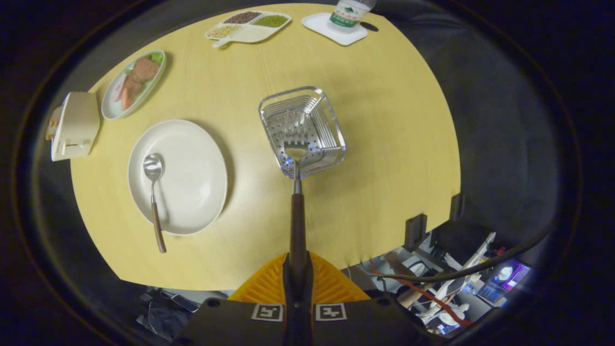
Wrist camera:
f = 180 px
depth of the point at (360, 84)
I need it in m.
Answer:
approx. 0.296 m
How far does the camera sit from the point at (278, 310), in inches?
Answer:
approx. 2.1 in
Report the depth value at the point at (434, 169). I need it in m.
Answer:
approx. 0.323 m
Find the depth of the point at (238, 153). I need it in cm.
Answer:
approx. 26.7 cm
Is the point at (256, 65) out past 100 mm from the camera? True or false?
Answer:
true
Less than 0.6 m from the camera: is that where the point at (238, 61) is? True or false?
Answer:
true
